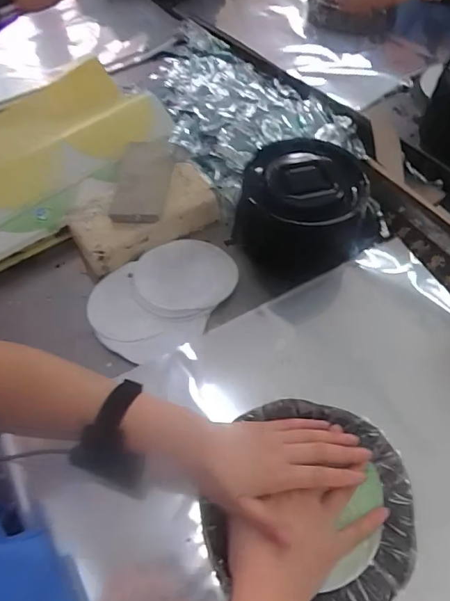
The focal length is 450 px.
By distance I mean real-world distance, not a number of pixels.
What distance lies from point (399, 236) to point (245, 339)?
258 mm

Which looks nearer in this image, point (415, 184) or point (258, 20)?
point (415, 184)

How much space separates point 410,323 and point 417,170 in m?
0.249

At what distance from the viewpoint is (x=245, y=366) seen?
1.887ft

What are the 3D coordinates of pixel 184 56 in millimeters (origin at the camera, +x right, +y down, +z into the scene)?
(-85, -514, 945)

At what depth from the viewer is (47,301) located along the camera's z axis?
627 mm

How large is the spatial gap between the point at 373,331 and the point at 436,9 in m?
0.862

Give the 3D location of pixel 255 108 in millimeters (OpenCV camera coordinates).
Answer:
(51, -322, 751)

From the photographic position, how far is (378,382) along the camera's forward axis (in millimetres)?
553

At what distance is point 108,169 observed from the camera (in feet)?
2.249

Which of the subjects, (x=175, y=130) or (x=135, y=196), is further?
(x=175, y=130)

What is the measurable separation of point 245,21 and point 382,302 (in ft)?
2.605

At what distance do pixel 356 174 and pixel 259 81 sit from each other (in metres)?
0.386

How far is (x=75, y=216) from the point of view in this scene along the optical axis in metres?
0.625

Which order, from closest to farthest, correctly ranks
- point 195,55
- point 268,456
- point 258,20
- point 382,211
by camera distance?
point 268,456
point 382,211
point 195,55
point 258,20

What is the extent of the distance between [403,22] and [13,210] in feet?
3.161

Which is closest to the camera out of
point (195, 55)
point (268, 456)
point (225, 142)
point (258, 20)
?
point (268, 456)

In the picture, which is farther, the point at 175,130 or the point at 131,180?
the point at 175,130

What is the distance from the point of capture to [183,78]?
2.852 ft

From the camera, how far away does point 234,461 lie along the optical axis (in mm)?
405

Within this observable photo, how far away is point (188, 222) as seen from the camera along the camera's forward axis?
0.650 metres

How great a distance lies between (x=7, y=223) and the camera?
65.0 cm

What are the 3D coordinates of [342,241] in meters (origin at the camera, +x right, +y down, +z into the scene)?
(0.164, -0.083, 0.624)
